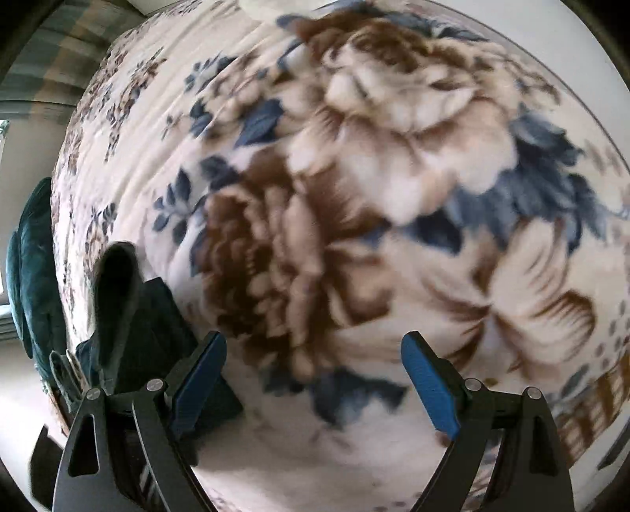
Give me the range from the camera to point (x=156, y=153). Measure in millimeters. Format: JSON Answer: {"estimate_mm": 223}
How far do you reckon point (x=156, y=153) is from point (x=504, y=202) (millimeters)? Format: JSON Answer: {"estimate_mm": 327}
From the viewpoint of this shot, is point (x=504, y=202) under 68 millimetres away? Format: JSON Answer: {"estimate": false}
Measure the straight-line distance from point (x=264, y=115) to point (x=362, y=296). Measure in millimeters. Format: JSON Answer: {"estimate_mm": 152}
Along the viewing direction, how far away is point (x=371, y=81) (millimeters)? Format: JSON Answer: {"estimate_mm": 126}
